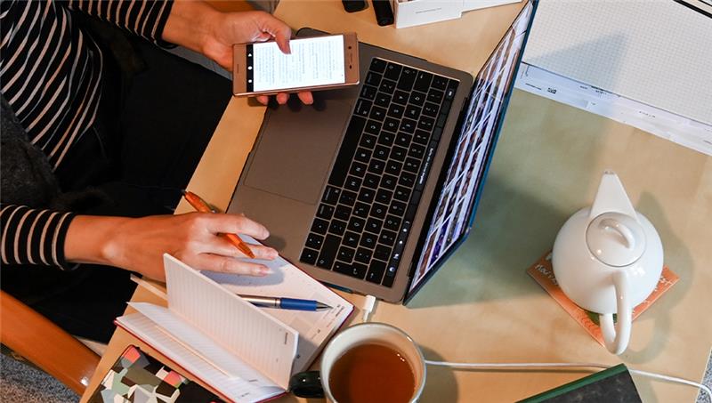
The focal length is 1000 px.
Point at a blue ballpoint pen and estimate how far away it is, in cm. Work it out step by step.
Pixel: (285, 302)
Opposite edges: (239, 296), (330, 307)
Apparent size = √((330 − 239)² + (307 − 296)²) = 92 px
Actual size ≈ 10.4 cm
Distance from the camera = focal length × actual size / apparent size = 1000 × 10.4 / 92 = 113.0 cm
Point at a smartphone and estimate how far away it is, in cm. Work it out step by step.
Pixel: (295, 65)
Opposite edges: (232, 73), (358, 58)
Apparent size = √((358 − 232)² + (73 − 58)²) = 127 px
Actual size ≈ 15.6 cm
Distance from the camera = focal length × actual size / apparent size = 1000 × 15.6 / 127 = 122.8 cm
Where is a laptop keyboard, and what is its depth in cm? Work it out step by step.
Pixel: (379, 173)
Opposite edges: (343, 273), (416, 70)
Apparent size = √((416 − 343)² + (273 − 70)²) = 216 px
Actual size ≈ 26.0 cm
Distance from the camera = focal length × actual size / apparent size = 1000 × 26.0 / 216 = 120.4 cm
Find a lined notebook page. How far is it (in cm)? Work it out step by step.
Pixel: (294, 288)
Opposite edges: (203, 272), (333, 333)
Apparent size = √((333 − 203)² + (333 − 272)²) = 144 px
Actual size ≈ 16.5 cm
Distance from the camera = focal length × actual size / apparent size = 1000 × 16.5 / 144 = 114.6 cm
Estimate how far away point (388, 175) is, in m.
1.199
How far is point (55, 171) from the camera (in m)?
1.338
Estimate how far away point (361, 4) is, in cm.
129.2
